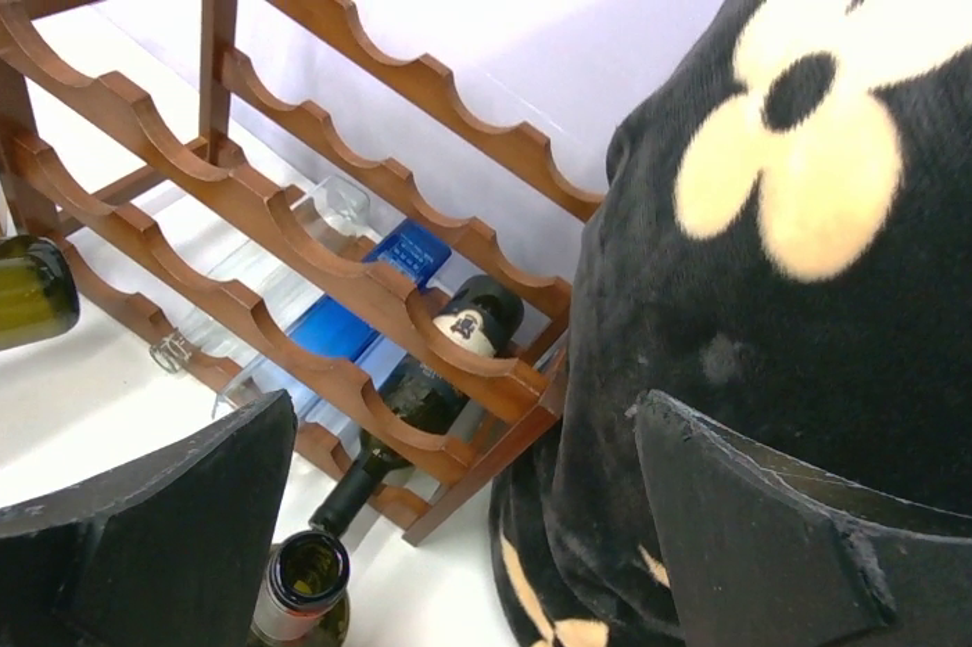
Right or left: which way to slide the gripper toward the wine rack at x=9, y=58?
left
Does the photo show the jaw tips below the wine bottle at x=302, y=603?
nope
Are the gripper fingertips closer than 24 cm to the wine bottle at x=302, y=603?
yep
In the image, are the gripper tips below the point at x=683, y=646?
nope
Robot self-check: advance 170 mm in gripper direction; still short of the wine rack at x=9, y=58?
yep
